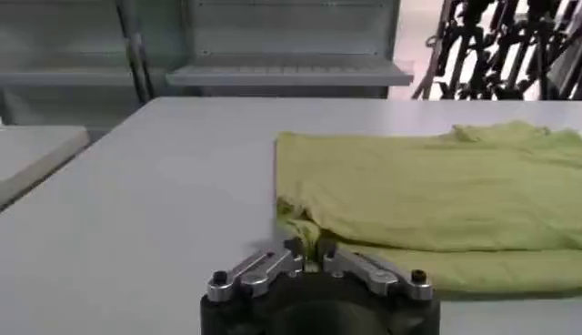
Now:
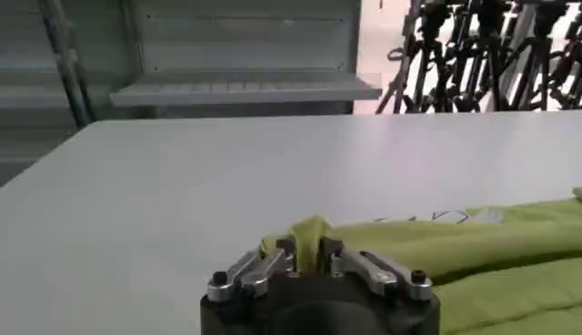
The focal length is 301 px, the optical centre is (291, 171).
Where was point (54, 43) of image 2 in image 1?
[124, 28]
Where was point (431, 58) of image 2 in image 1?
[471, 45]
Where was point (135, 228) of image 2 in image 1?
[188, 170]
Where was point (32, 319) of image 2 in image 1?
[129, 213]
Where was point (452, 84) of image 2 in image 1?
[492, 71]
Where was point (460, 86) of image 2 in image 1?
[501, 73]
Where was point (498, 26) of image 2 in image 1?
[553, 10]
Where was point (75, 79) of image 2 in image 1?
[140, 60]
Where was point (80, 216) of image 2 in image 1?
[151, 161]
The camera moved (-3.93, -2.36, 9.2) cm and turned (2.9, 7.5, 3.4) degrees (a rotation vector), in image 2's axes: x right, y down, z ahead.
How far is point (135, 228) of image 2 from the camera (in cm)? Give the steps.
Same point in image 1: (188, 170)
Lens distortion: small
Without the rotation = (188, 170) rotated by (-2.9, -7.5, -3.4) degrees = (142, 193)
Parallax in y = 193 - 228 = -35 px
Pixels from centre = 193 - 171 = 22 px
Depth = (focal length · move down - pixels from centre · move ahead) / parallax = (301 · (-2.36) - 22 · 9.2) / (-35) = (-710.36 - 202.4) / (-35) = -912.76 / (-35) = 26.1 cm
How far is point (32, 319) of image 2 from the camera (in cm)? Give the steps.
Same point in image 1: (129, 213)
Lens distortion: small
Without the rotation = (129, 213) rotated by (-2.9, -7.5, -3.4) degrees = (76, 245)
Parallax in y = 245 - 319 = -74 px
Pixels from centre = 245 - 171 = 74 px
Depth = (focal length · move down - pixels from centre · move ahead) / parallax = (301 · (-2.36) - 74 · 9.2) / (-74) = (-710.36 - 680.8) / (-74) = -1391.16 / (-74) = 18.8 cm
